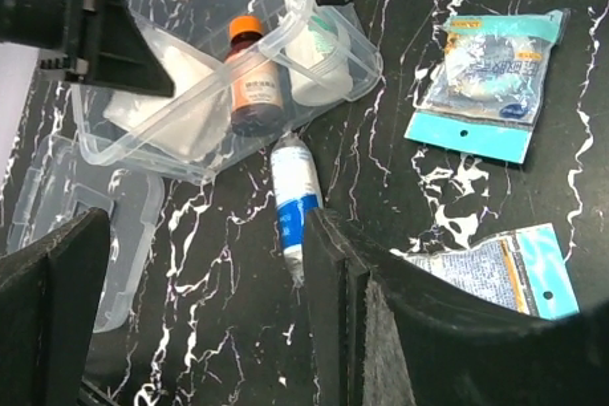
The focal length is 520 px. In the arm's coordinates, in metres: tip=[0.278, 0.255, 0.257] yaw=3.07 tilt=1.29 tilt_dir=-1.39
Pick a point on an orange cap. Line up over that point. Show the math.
Orange cap: pixel (242, 24)
Spot straight below the gripper: (460, 273)
Error right in the picture ≈ -0.143 m
Error up in the picture ≈ 0.216 m
Picture right, in the arm's axes = (cos(yaw), sin(yaw)) = (cos(3.07), sin(3.07)) = (-0.997, 0.072)
Picture up, in the arm's axes = (-sin(yaw), cos(yaw)) = (-0.072, -0.997)
Move = error right × picture right + error up × picture up = -0.143 × (-0.997, 0.072) + 0.216 × (-0.072, -0.997) = (0.127, -0.226) m
Target = tip + move = (0.278, 0.255) + (0.127, -0.226) = (0.405, 0.029) m
Distance to move = √(0.127² + (-0.226)²) = 0.259 m
Already lined up (within 0.02 m)? 0.259 ≥ 0.02, so no
